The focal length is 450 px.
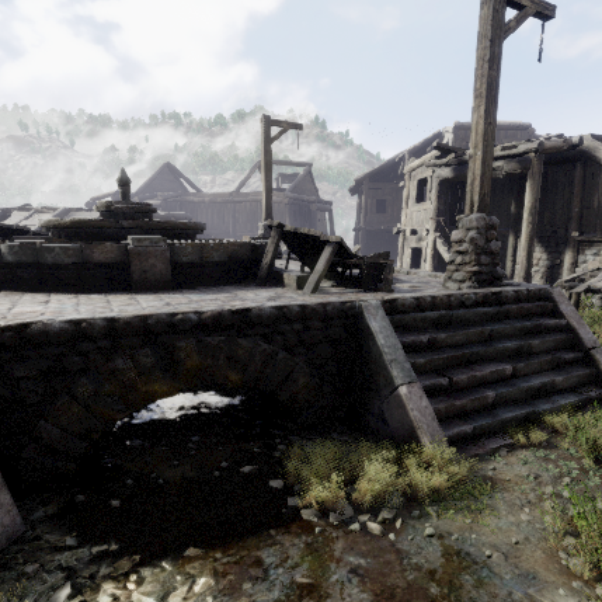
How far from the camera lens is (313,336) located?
5.40 m

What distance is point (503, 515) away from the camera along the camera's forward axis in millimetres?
3688

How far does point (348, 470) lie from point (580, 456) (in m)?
2.68

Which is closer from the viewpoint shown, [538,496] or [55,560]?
[55,560]

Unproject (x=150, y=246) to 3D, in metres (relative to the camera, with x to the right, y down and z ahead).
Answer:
(-2.27, -0.81, 7.32)

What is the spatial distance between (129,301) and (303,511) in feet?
12.3

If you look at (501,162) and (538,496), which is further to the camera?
(501,162)

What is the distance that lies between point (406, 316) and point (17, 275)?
584 cm

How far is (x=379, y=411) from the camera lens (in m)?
5.34

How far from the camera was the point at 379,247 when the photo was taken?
1339 inches

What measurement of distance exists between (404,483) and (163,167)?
44.2 m

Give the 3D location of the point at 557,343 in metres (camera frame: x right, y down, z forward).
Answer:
(3.96, 0.65, 6.50)

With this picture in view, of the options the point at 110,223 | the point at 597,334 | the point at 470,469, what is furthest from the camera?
the point at 597,334

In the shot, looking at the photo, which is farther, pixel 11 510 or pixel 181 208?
pixel 181 208

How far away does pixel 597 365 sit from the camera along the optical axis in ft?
20.8

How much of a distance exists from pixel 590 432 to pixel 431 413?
1.82 meters

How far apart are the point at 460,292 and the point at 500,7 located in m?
4.50

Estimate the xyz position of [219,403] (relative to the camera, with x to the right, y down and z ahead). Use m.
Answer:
(-1.16, 1.51, 6.59)

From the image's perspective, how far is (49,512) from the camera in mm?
4055

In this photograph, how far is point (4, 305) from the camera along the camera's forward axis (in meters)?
5.86

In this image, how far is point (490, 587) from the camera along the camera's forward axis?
2899 mm

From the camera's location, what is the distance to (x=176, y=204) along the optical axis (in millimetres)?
38881

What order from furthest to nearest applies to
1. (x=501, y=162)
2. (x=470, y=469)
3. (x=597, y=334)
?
(x=501, y=162) > (x=597, y=334) > (x=470, y=469)
